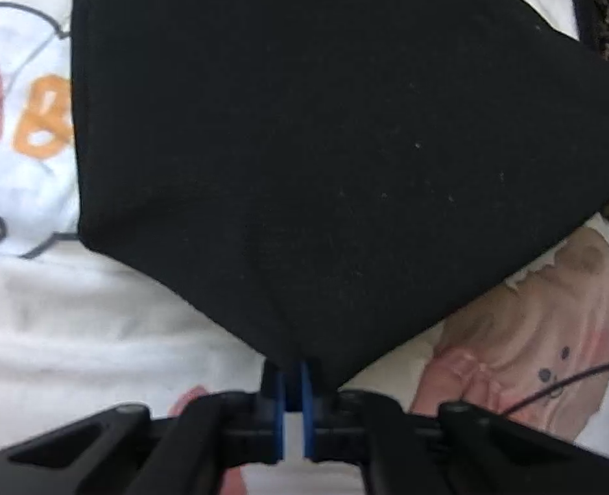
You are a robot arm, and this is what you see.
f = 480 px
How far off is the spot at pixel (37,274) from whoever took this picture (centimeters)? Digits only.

18.4

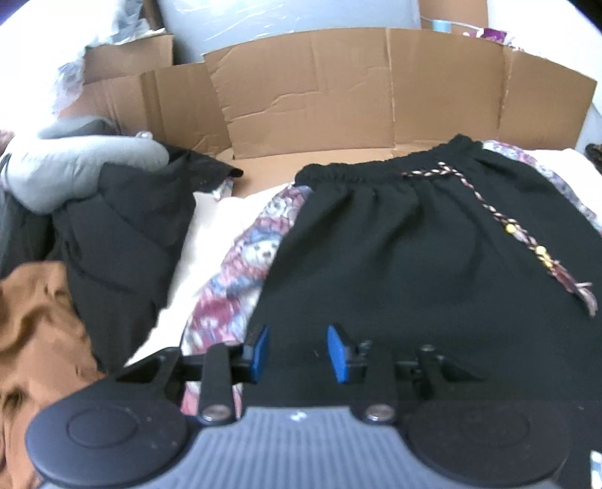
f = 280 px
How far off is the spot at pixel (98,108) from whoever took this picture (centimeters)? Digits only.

33.7

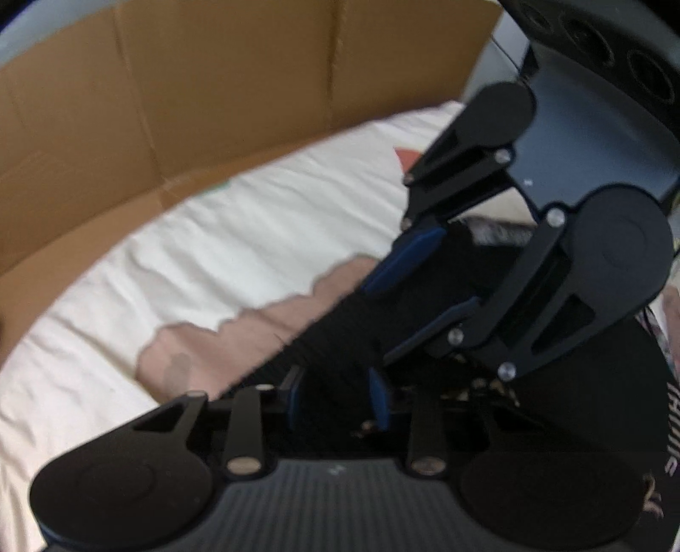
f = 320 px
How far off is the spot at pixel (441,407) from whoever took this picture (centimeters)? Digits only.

8.5

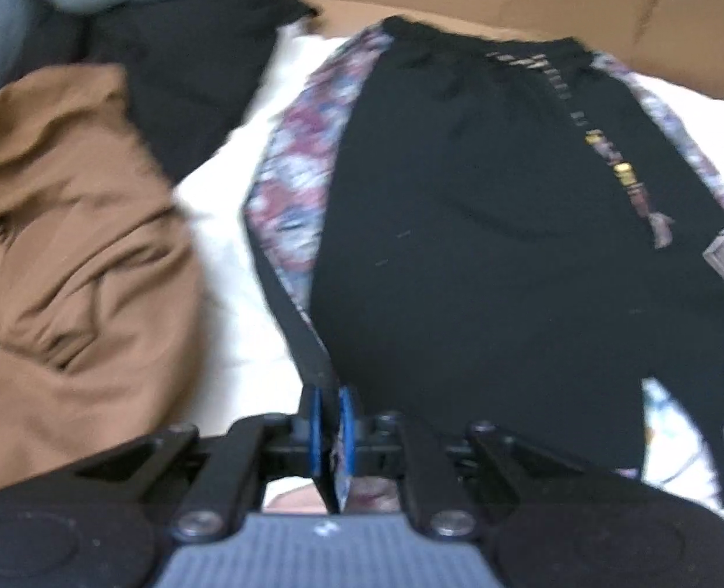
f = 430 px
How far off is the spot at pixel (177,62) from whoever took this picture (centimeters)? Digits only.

30.5

